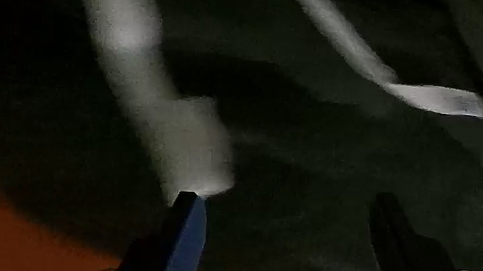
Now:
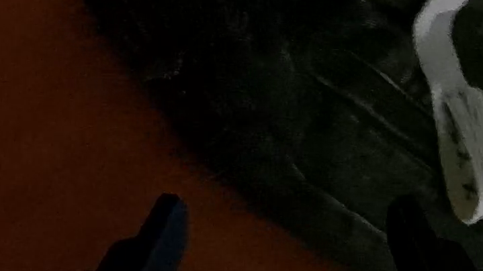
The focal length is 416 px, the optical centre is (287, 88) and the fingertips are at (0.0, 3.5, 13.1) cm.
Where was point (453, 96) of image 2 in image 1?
[148, 109]
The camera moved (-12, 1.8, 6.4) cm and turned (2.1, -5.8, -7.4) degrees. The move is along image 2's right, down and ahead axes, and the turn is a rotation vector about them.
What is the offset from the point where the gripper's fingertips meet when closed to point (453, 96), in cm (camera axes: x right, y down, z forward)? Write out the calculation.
Same point in image 1: (148, 109)
Lens distortion: small
Without the rotation = (148, 109) rotated by (-2.1, 5.8, 7.4) degrees = (191, 109)
Shift in x = 191 − 453 = -262 px
Pixels from centre = 191 − 287 = -96 px
Depth = (focal length × move right − pixels from centre × move ahead) ÷ shift = (416 × (-12) − (-96) × 6.4) ÷ (-262) = (-4992 − (-614.4)) ÷ (-262) = -4377.6 ÷ (-262) = 16.7 cm
Right of the camera ≈ 7.1 cm
Down from the camera ≈ 0.3 cm
Offset = (right, down, depth) − fingertips = (7.1, 0.3, 16.7) − (0.0, 3.5, 13.1) = (7.1, -3.2, 3.6) cm
If I closed now, would that point be between the fingertips? no
